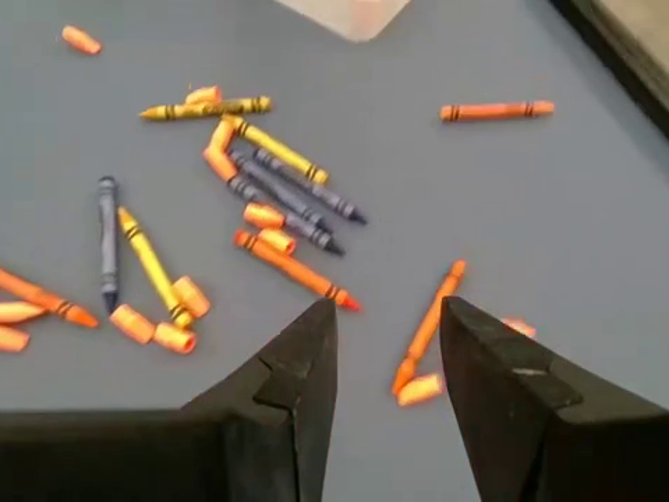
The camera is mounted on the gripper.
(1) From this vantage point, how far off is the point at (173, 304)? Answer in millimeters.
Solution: I'd estimate 268 millimeters.
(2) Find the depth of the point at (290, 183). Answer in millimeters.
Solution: Roughly 311 millimeters from the viewpoint.
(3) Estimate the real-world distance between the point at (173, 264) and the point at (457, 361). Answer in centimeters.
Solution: roughly 22.9 centimeters
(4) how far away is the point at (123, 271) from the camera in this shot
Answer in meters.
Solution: Around 0.280 meters.
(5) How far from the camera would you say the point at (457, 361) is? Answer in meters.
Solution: I'd say 0.093 meters.
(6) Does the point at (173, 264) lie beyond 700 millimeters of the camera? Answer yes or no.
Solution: No
